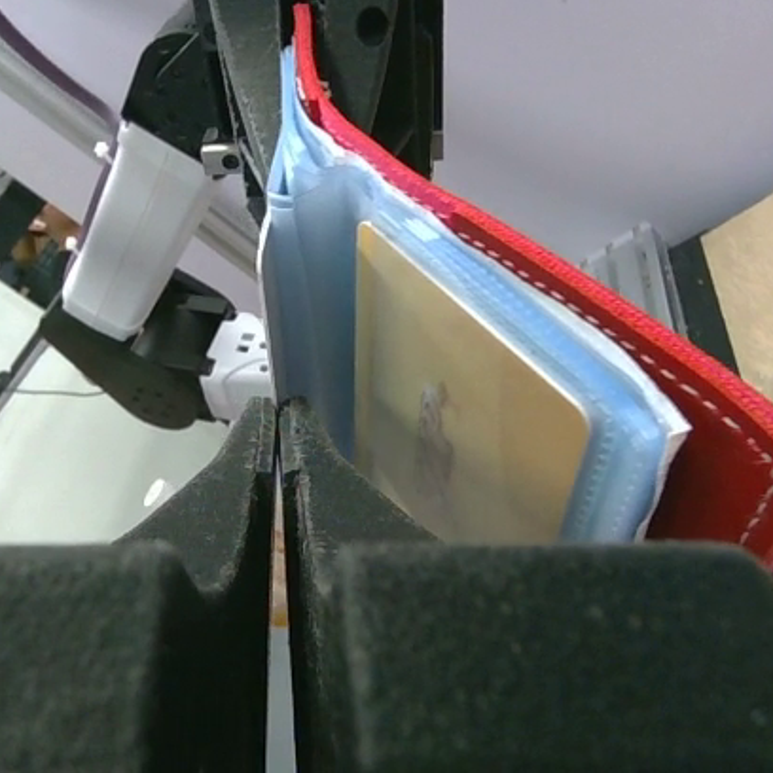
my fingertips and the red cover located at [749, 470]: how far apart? 8.4 cm
